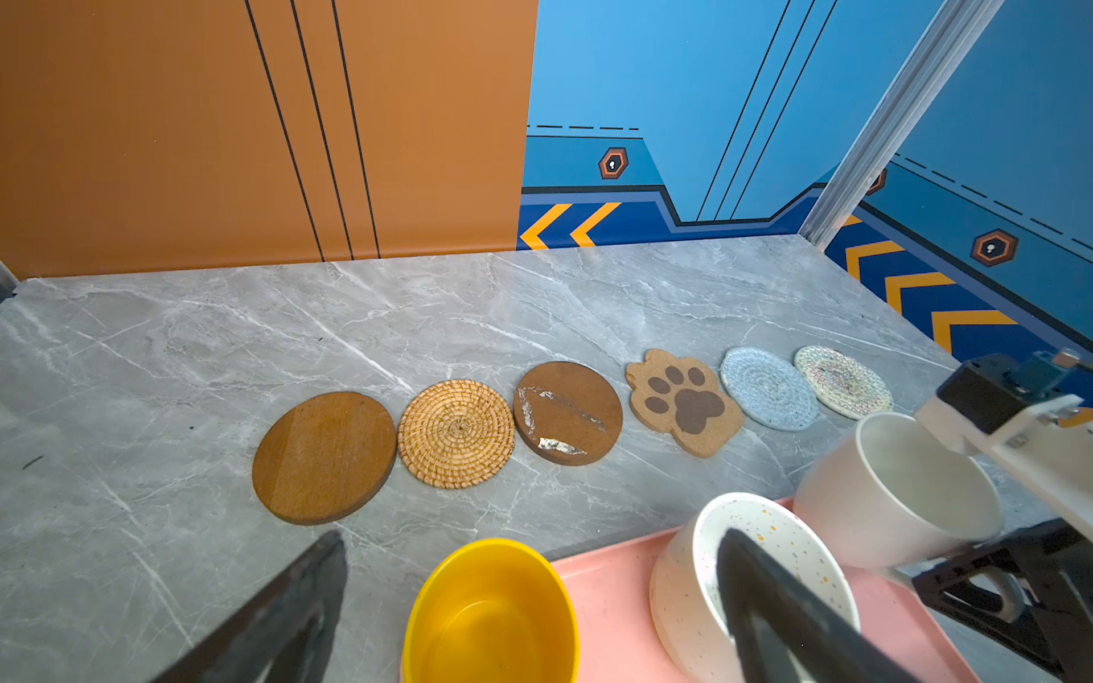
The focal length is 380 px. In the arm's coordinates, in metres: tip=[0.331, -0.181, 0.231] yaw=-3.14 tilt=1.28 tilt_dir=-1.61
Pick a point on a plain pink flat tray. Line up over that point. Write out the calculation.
Plain pink flat tray: pixel (614, 584)
Going straight down, the gripper lands: below the picture
Offset right in the picture ~ 0.094 m
Offset up in the picture ~ 0.056 m
Picture right, in the arm's axes = (cos(yaw), sin(yaw)) = (cos(-3.14), sin(-3.14)) = (-1.000, -0.002)
Picture up, in the arm's axes = (-sin(yaw), cos(yaw)) = (0.002, -1.000)
Move = offset right * picture right + offset up * picture up = 0.094 * (-1.000, -0.002) + 0.056 * (0.002, -1.000) = (-0.094, -0.056) m
Goal = tip + move = (0.331, -0.181) + (-0.094, -0.056) = (0.237, -0.237) m
Distance to move = sqrt((-0.094)**2 + (-0.056)**2) = 0.109 m
Lined up already (within 0.02 m)? 0.109 >= 0.02, so no
